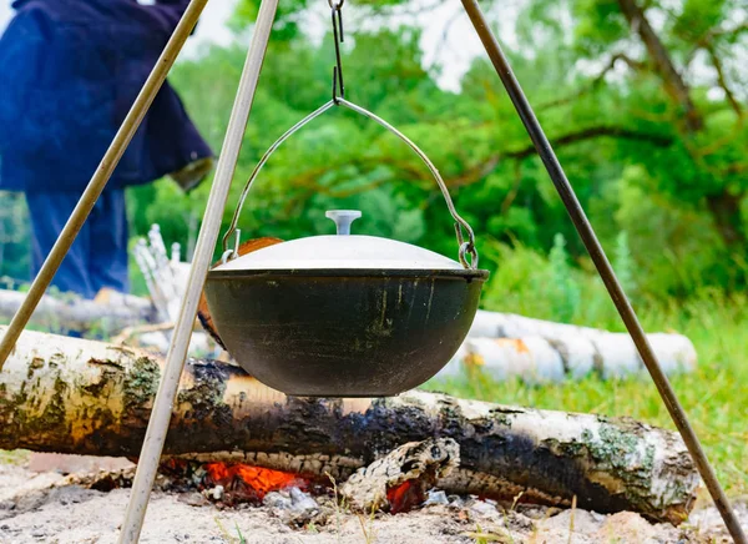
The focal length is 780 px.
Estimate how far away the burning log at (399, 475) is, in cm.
195.2
